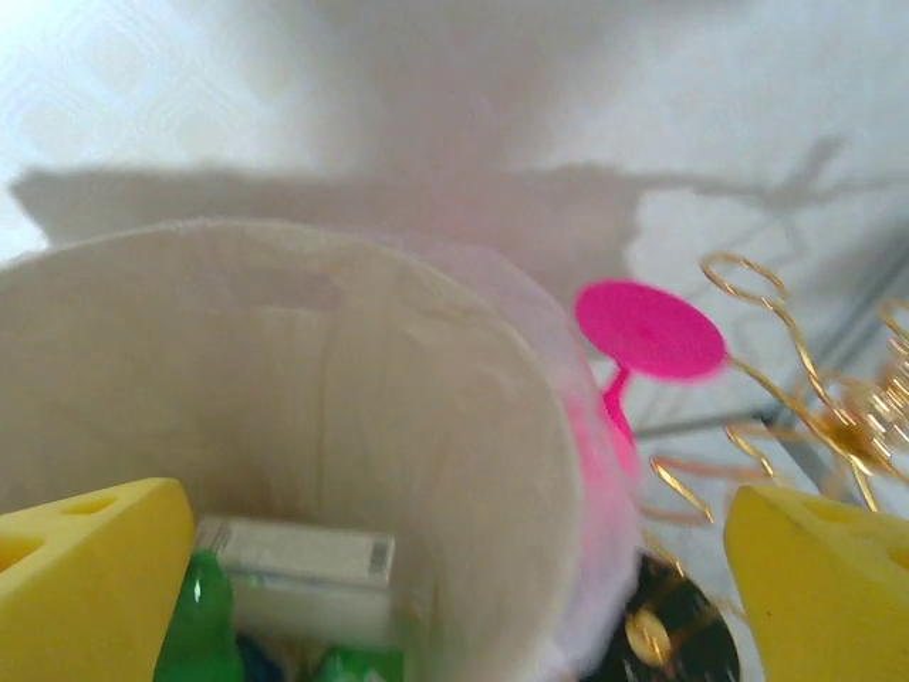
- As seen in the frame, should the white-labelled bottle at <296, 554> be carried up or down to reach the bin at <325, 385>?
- up
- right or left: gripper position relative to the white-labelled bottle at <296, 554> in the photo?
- right
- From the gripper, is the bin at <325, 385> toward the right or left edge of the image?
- left
